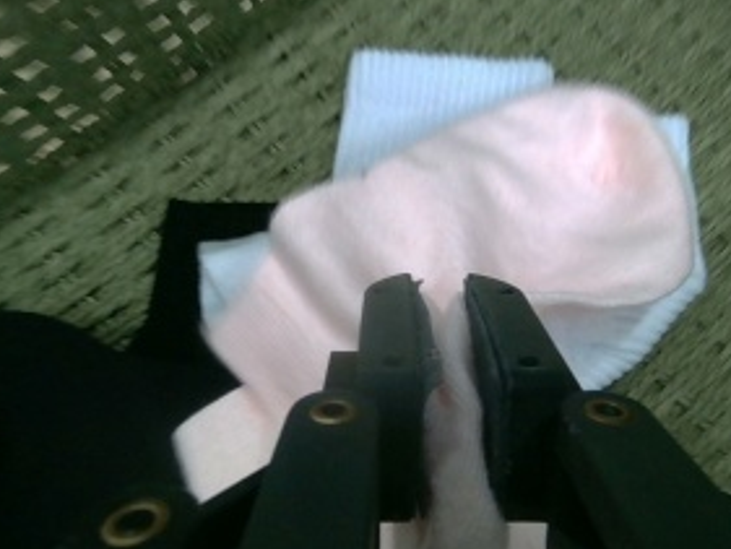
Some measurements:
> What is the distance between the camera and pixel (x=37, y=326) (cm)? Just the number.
16.2
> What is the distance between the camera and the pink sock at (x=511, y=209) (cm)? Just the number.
15.5
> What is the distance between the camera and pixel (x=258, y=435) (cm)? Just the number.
15.5
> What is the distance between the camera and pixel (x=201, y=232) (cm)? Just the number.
17.9
